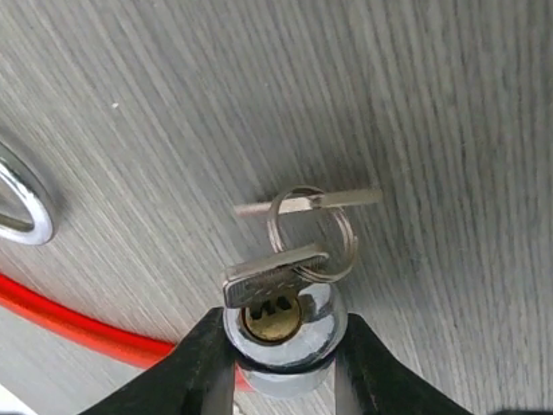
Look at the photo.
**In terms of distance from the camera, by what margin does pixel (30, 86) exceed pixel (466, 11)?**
Approximately 6.7 cm.

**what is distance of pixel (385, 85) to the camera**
That's 9.8 cm.

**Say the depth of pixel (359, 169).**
Pixel (359, 169) sits about 11.5 cm away.

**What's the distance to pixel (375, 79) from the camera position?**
9.8 cm, roughly.

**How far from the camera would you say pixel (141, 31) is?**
11.6 cm or so.

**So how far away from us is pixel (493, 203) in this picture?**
Around 10.5 cm.

